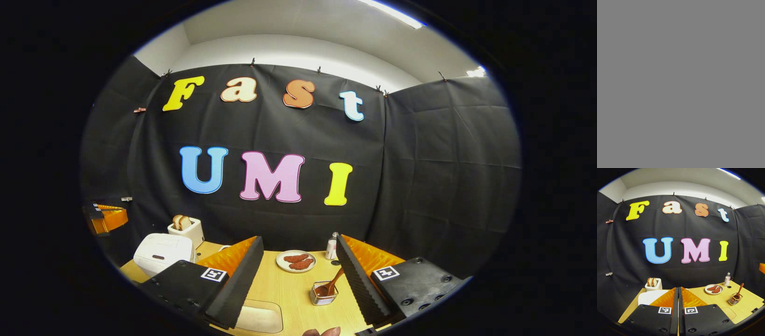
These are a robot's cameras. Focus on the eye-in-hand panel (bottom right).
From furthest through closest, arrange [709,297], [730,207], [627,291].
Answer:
1. [730,207]
2. [627,291]
3. [709,297]

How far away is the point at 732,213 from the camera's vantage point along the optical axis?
2.659ft

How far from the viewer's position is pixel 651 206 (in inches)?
28.01

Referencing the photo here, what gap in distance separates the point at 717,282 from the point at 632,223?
1.347 metres

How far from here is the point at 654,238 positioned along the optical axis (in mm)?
739

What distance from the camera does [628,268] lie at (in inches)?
26.95

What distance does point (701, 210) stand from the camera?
0.774m

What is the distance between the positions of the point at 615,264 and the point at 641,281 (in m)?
0.412

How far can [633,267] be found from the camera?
698mm

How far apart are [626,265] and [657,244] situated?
0.465 m

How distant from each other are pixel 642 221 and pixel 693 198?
75.0cm

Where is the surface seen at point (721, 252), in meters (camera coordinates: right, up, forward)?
(0.486, -0.008, 0.796)

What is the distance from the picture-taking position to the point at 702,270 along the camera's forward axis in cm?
81.4

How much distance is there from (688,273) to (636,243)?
690 millimetres

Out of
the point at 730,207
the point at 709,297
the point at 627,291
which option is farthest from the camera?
the point at 730,207

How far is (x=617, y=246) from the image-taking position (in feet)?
2.100

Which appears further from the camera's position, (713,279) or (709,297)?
(713,279)

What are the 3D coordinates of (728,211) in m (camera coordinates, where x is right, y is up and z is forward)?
(0.737, 0.705, 0.806)

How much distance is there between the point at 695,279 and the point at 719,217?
95.2 cm

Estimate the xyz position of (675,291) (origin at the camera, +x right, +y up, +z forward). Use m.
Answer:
(-0.009, -0.083, 0.118)

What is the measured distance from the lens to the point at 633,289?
2.268 ft

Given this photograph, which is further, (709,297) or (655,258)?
(655,258)

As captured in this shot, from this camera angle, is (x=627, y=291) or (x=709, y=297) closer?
(x=709, y=297)
